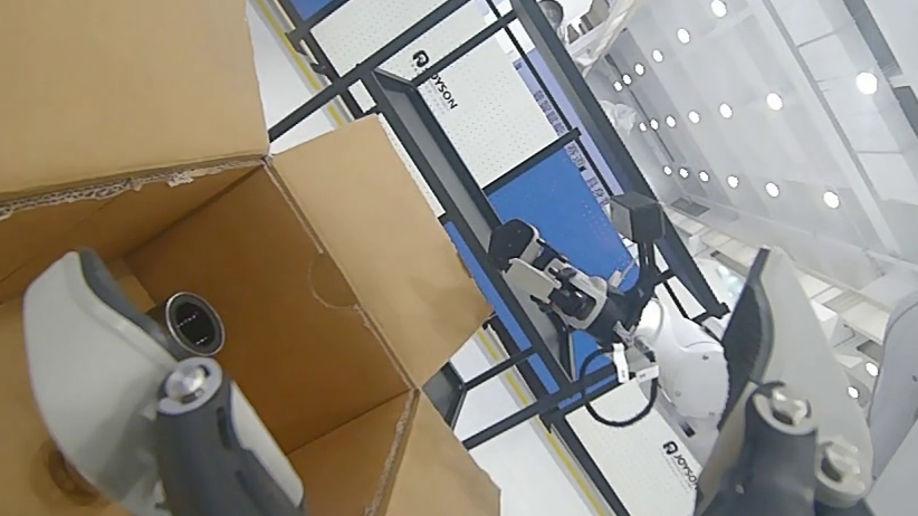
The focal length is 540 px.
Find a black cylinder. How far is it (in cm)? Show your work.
Pixel: (194, 321)
Edge pixels: (167, 299), (219, 351)
Span in the image = √((219 − 167)² + (351 − 299)²) = 74 px
Physical span ≈ 5.4 cm
Distance = focal length × physical span ÷ span in the image = 540 × 5.4 ÷ 74 = 39.4 cm
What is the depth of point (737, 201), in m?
6.770
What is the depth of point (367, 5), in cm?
306.2
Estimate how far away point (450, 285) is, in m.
0.508
